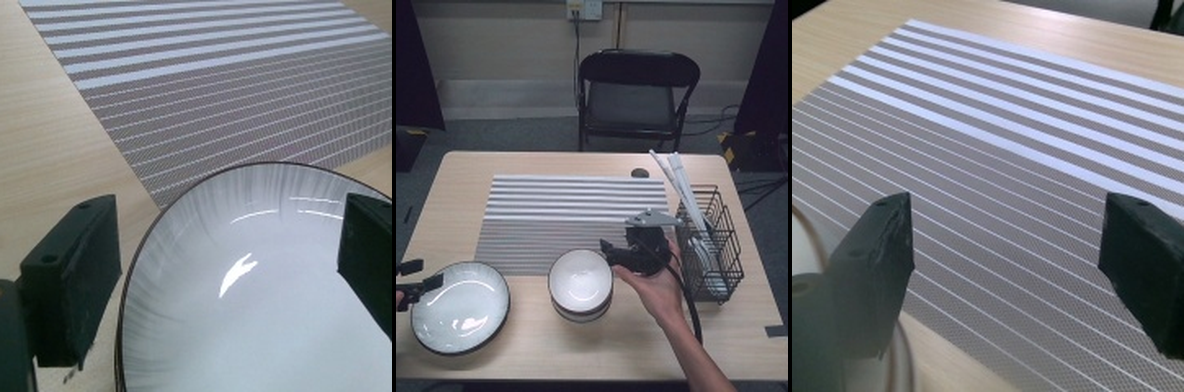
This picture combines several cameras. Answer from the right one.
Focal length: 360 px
**Which one is closer to the lens, the spot at pixel [990, 159] or the spot at pixel [1002, 80], in this image? Answer in a sentence.**
Weighing the spot at pixel [990, 159] against the spot at pixel [1002, 80] for camera distance, the nearer is the spot at pixel [990, 159].

**Which one is closer to the lens, the striped placemat near [1080, 147] or the spot at pixel [1075, 266], in this image? Answer in a sentence.**
Weighing the striped placemat near [1080, 147] against the spot at pixel [1075, 266] for camera distance, the nearer is the spot at pixel [1075, 266].

**Which one is closer to the lens, the spot at pixel [984, 62] or the spot at pixel [835, 138], in this image? Answer in a sentence.**
Weighing the spot at pixel [984, 62] against the spot at pixel [835, 138] for camera distance, the nearer is the spot at pixel [835, 138].

**Which one is closer to the lens, the spot at pixel [1173, 197] or the spot at pixel [1052, 44], in this image? Answer in a sentence.**
Weighing the spot at pixel [1173, 197] against the spot at pixel [1052, 44] for camera distance, the nearer is the spot at pixel [1173, 197].

**Using depth, how far is the spot at pixel [1052, 44] from the striped placemat near [1080, 147]? Answer in a sentence.**
The distance from the spot at pixel [1052, 44] to the striped placemat near [1080, 147] is 16.5 centimeters.

**dist the spot at pixel [1173, 197] to the spot at pixel [990, 159]? Answer in a sentence.**
The distance from the spot at pixel [1173, 197] to the spot at pixel [990, 159] is 14.1 centimeters.

